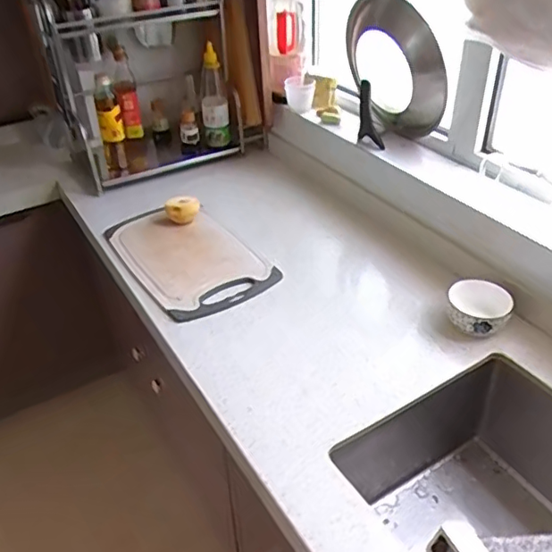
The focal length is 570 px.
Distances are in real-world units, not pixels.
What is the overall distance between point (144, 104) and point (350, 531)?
124.8cm

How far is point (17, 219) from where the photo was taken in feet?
4.71

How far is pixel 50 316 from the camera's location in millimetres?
1452

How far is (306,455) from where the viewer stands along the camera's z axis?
0.76 metres

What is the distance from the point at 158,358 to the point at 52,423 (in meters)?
0.40

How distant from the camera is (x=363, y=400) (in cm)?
81.9

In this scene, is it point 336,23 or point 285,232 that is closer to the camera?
point 285,232

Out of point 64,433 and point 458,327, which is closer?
point 458,327

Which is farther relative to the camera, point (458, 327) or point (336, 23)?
point (336, 23)

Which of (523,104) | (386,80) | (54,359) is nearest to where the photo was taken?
(523,104)

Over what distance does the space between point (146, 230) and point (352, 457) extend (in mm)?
658

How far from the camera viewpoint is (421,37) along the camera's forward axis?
1.09m

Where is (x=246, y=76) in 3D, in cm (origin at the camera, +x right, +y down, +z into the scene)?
(-7.4, -50.6, 143.2)

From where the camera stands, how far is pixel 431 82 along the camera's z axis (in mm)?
1100

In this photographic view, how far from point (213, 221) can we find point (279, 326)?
1.169ft

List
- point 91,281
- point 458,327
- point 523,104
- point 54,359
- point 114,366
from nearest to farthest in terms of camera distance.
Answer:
point 458,327, point 523,104, point 91,281, point 54,359, point 114,366

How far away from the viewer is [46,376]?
5.090ft

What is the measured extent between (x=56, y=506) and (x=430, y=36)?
1.63 meters

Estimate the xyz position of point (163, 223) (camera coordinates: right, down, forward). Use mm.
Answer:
(-246, -114, 1230)

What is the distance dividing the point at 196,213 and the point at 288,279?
0.992 ft

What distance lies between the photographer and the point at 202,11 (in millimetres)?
1413

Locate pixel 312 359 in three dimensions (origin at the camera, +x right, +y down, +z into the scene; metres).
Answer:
(0.058, 0.133, 0.901)

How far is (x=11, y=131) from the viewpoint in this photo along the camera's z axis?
1.54m
